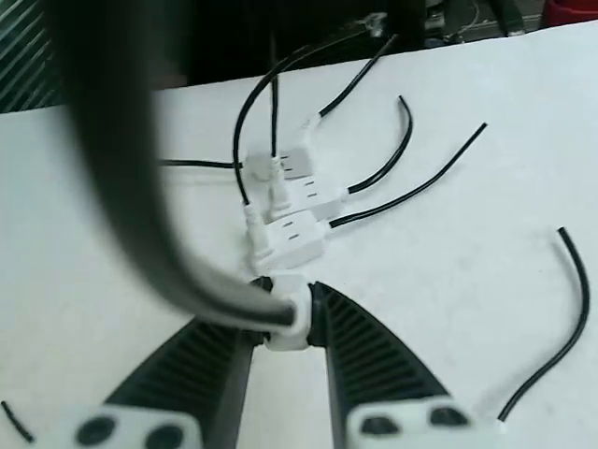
Find the depth of the spot at pixel (235, 335). Round it. Tell me briefly.
The spot at pixel (235, 335) sits about 10cm away.
Measured from the camera, is the spot at pixel (130, 403) farther than the spot at pixel (502, 237)?
no
What's the depth to the spot at pixel (536, 217)? Round it. Tell me briefly.
26cm or so.
The spot at pixel (579, 105) is it farther from camera than the spot at pixel (33, 238)?
no
Range to the spot at pixel (306, 224)? Round it. Tell me briefly.
28cm from the camera.
